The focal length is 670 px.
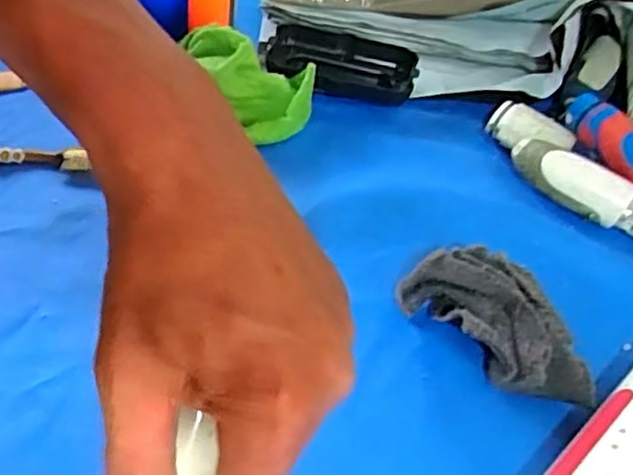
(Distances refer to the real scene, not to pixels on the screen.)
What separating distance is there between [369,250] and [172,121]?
234 millimetres

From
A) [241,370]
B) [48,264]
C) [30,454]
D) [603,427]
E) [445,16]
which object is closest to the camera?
[241,370]

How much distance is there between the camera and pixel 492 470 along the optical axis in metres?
0.352

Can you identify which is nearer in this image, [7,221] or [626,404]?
[626,404]

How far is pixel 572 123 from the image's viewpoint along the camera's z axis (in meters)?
0.490

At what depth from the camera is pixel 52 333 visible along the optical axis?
35.3 centimetres

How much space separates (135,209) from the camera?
201 millimetres

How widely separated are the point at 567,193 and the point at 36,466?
0.352m

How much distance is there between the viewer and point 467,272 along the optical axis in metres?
0.380

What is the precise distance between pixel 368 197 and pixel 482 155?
0.099 m

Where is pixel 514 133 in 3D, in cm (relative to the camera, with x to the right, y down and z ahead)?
(13.4, -7.2, 48.5)

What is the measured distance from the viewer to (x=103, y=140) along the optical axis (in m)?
0.204

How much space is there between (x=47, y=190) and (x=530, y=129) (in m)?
0.328

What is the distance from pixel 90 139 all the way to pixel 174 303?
61mm

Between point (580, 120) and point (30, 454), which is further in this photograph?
point (580, 120)

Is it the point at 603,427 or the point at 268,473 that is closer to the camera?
the point at 268,473

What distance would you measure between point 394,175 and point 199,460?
274 millimetres

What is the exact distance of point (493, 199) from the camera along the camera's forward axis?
1.531 feet

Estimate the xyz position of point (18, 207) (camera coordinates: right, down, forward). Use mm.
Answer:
(-187, -18, 402)

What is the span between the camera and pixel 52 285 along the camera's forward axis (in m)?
0.372

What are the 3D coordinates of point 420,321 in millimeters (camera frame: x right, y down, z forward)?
(57, 47, 396)

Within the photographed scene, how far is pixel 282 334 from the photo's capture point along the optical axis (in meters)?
0.201

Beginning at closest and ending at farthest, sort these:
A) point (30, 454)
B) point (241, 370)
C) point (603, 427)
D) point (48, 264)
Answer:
point (241, 370)
point (30, 454)
point (603, 427)
point (48, 264)
